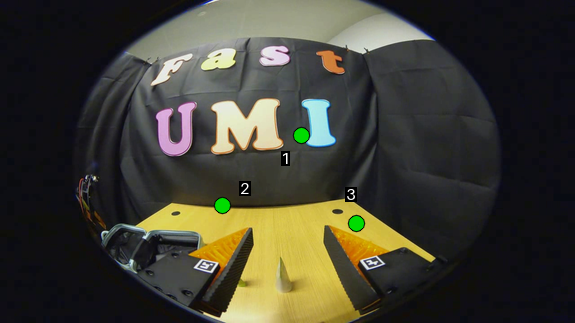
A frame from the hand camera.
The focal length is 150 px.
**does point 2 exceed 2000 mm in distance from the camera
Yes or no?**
no

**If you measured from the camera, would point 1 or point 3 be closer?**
point 3

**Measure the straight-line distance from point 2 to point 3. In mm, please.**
692 mm

